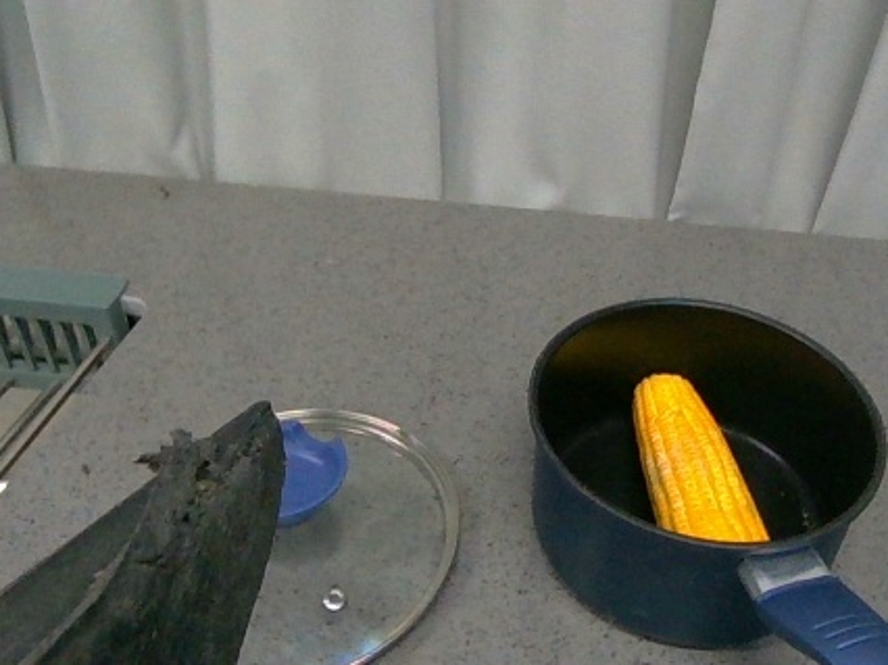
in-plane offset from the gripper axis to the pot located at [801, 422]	0.129 m right / 0.228 m down
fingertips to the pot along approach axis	0.276 m
